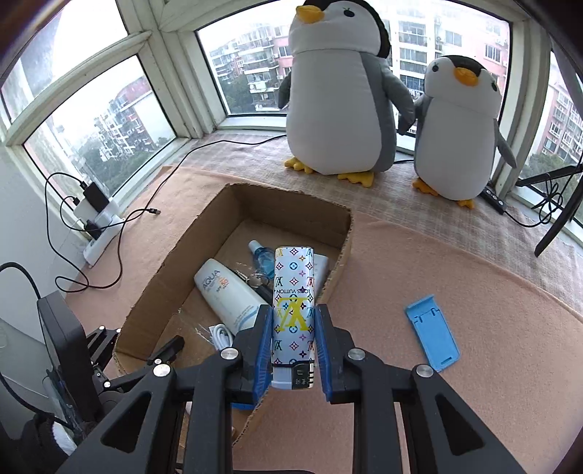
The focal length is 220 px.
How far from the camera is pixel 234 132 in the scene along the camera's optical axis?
0.496 meters

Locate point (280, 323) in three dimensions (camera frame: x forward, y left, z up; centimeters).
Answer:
(11.2, 0.6, -3.6)

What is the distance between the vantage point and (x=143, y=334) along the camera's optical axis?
0.208 m

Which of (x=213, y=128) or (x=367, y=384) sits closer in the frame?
(x=367, y=384)

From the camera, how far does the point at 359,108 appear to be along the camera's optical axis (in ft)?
0.763

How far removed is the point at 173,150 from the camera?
0.503 metres

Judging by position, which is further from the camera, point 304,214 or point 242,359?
point 304,214

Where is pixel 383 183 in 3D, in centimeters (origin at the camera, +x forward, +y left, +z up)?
(31.1, -13.7, 10.6)

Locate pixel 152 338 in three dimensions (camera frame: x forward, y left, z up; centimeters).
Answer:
(22.0, 17.0, -10.3)

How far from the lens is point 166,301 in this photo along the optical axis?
23.1 centimetres

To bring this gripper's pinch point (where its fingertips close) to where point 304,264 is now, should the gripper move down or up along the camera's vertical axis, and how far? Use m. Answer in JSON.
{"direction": "up", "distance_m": 0.030}

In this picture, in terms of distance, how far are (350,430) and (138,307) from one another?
0.246 meters

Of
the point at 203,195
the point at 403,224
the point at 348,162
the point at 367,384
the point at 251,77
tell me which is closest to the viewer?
the point at 367,384

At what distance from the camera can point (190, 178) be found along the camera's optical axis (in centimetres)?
41.5

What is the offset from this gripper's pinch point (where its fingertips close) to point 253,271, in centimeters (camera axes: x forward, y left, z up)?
(12.8, 4.6, 1.6)

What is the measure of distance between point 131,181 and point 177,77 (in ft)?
0.963

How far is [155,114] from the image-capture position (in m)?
0.433

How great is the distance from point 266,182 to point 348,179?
0.433 ft

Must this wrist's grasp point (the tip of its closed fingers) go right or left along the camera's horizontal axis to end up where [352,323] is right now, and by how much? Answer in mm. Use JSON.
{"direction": "right", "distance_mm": 58}

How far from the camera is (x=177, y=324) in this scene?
0.237m

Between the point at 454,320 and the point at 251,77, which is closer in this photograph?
the point at 454,320

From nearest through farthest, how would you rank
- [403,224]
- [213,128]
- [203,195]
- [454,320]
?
[454,320] < [403,224] < [203,195] < [213,128]

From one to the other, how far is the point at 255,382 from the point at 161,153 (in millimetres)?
635

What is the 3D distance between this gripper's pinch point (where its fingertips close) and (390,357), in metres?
0.124

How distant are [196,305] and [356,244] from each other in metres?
0.205

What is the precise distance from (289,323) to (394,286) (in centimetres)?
15.6

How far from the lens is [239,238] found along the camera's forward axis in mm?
289
